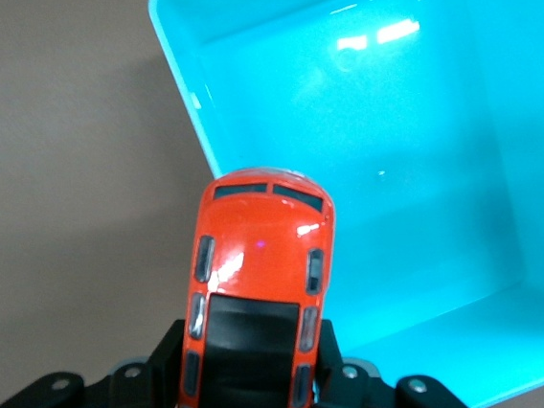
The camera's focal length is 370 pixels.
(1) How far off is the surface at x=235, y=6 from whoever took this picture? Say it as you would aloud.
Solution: Twenty-four centimetres
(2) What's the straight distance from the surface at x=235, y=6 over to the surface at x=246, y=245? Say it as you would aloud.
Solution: Eighteen centimetres
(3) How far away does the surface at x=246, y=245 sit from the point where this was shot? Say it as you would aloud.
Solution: Twelve centimetres
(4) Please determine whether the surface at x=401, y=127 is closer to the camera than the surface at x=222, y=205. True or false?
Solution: False
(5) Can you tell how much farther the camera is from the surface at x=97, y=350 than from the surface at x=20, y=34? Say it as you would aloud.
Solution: Five centimetres
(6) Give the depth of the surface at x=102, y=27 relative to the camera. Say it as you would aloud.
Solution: Twenty-eight centimetres
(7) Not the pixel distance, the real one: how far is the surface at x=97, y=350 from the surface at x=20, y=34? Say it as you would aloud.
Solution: Twenty-six centimetres
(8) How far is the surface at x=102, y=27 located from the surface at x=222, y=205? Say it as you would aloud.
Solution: Twenty-four centimetres
